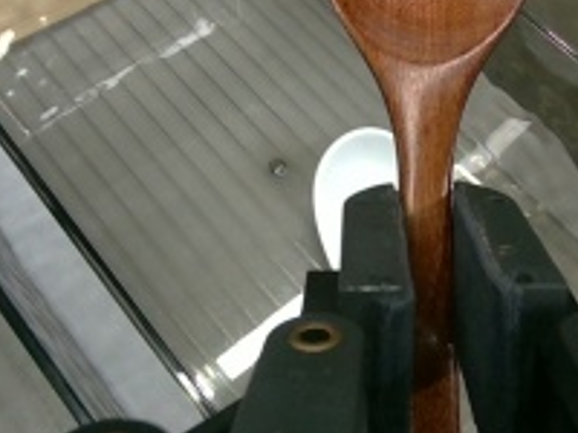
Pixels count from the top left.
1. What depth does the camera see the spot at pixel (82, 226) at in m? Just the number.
0.248
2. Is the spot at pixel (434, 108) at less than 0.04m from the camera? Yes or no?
no
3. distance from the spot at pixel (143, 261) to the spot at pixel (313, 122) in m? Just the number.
0.089
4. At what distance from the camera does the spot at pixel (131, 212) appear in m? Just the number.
0.250
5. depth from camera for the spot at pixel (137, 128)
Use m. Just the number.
0.266
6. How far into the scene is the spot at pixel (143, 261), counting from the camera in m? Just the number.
0.242
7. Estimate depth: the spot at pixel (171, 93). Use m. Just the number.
0.273
